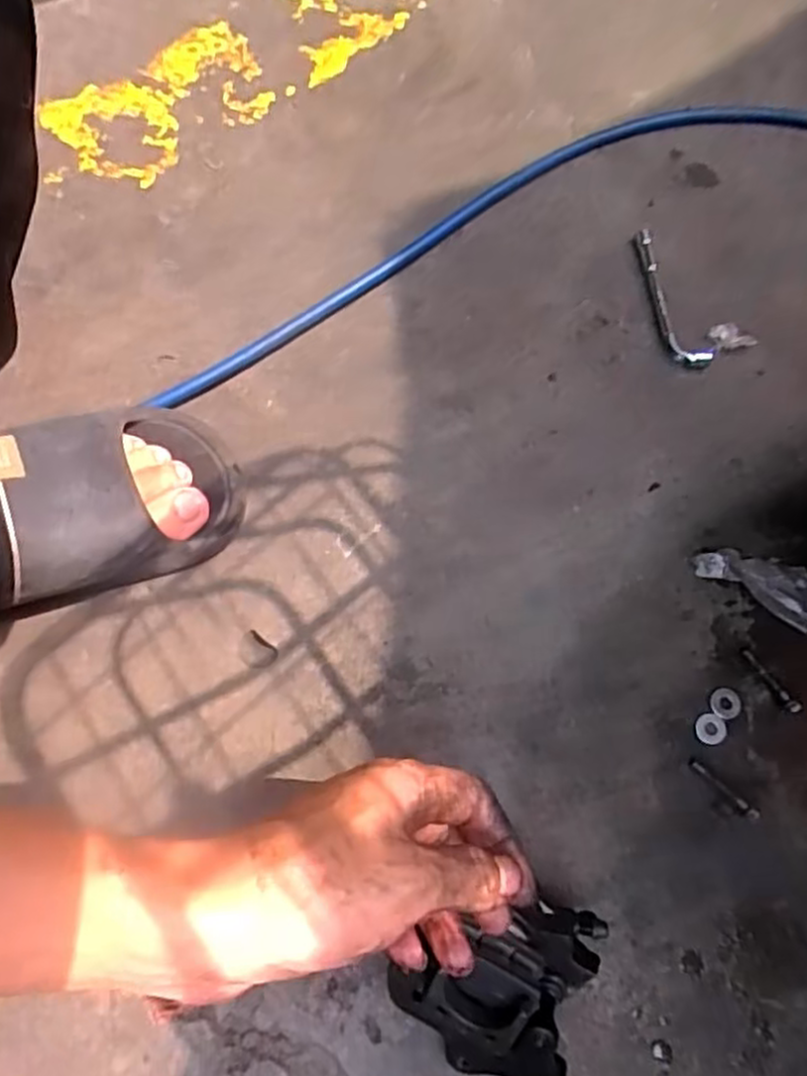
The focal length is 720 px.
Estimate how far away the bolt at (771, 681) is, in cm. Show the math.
Opposite edges: (740, 650), (799, 713)
Real size parallel to the image plane ≈ 5.4 cm
Size in the image = √((799 − 740)² + (713 − 650)²) = 86 px
Depth = focal length × real size / size in the image = 720 × 5.4 / 86 = 45.2 cm
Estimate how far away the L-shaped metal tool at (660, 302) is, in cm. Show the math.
Opposite edges: (633, 237), (706, 368)
Real size parallel to the image plane ≈ 11.0 cm
Size in the image = √((706 − 633)² + (368 − 237)²) = 150 px
Depth = focal length × real size / size in the image = 720 × 11.0 / 150 = 52.8 cm
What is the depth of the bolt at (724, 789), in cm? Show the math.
Opposite edges: (688, 760), (756, 819)
Real size parallel to the image plane ≈ 5.3 cm
Size in the image = √((756 − 688)² + (819 − 760)²) = 90 px
Depth = focal length × real size / size in the image = 720 × 5.3 / 90 = 42.4 cm
